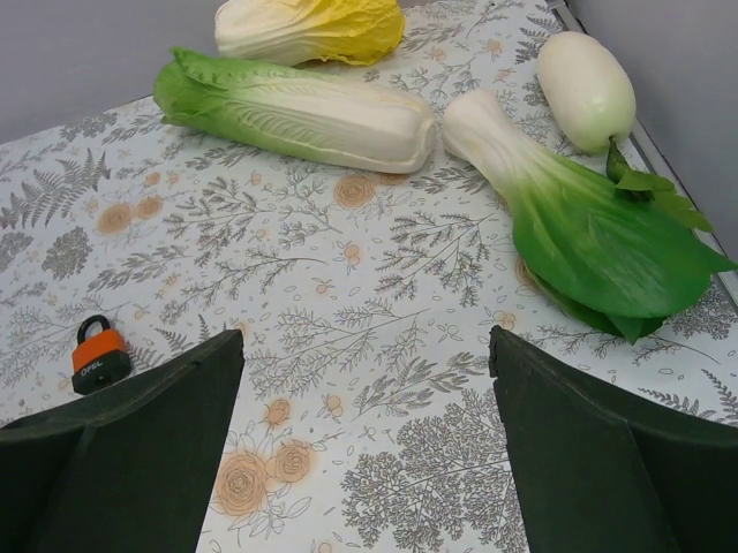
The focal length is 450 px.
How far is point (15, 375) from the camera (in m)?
0.42
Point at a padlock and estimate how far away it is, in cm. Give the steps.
Pixel: (100, 362)
Opposite edges: (72, 361), (123, 343)
Apparent size = sqrt((123 - 72)**2 + (361 - 343)**2) = 54 px
Actual size ~ 4.5 cm
Distance = focal length * actual size / apparent size = 450 * 4.5 / 54 = 37.5 cm
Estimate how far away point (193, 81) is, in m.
0.44
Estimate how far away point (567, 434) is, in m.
0.09
